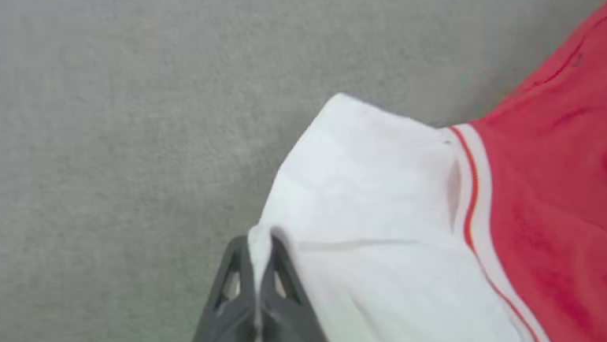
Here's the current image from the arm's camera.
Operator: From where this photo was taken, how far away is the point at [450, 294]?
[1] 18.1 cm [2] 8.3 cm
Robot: [1]
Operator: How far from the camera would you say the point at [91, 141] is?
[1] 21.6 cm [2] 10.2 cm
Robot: [1]
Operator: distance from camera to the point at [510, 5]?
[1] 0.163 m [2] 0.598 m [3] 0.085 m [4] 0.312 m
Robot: [4]
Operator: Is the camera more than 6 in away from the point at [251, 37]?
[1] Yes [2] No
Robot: [1]
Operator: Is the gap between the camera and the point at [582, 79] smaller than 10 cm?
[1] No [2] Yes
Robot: [1]
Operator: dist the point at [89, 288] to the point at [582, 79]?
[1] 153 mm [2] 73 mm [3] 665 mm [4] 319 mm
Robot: [4]
